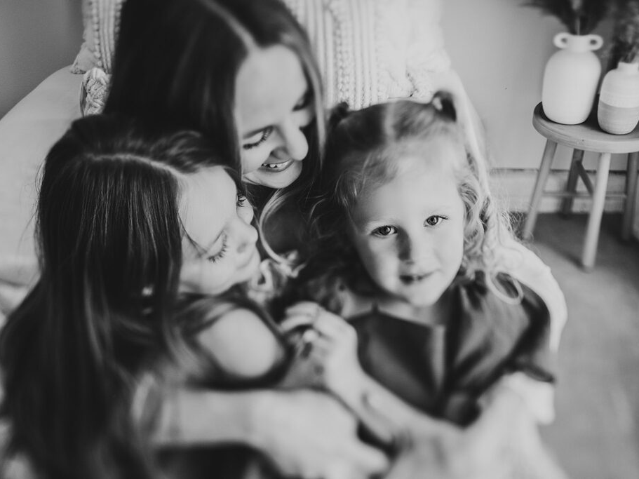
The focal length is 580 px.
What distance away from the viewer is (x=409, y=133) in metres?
0.72

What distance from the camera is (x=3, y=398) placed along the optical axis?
2.04ft

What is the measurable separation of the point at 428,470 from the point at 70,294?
17.0 inches

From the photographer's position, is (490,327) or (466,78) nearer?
(490,327)

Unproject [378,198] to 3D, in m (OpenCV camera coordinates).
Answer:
(0.07, -0.05, 0.71)

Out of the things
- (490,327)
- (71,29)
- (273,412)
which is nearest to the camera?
(273,412)

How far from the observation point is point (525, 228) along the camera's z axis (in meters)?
0.91

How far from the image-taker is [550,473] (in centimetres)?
60

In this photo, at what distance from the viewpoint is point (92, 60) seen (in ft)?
2.93

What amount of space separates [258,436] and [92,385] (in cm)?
18

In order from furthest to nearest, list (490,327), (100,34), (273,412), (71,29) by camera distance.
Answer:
(71,29), (100,34), (490,327), (273,412)

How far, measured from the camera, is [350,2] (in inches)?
30.1

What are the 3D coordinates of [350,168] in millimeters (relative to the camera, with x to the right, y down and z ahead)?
(39, -89, 733)

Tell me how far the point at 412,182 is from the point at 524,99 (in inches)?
12.3

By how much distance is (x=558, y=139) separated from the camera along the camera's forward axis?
0.90 m

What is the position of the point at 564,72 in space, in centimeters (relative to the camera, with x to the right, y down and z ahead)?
(35, -24, 84)

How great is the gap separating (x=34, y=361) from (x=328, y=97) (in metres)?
0.48

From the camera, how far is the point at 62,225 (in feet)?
2.26

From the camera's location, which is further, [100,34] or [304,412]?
[100,34]

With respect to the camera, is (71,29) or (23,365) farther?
(71,29)

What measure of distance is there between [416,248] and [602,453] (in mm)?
293

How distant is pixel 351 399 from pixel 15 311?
406 mm

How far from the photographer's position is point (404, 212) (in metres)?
0.70
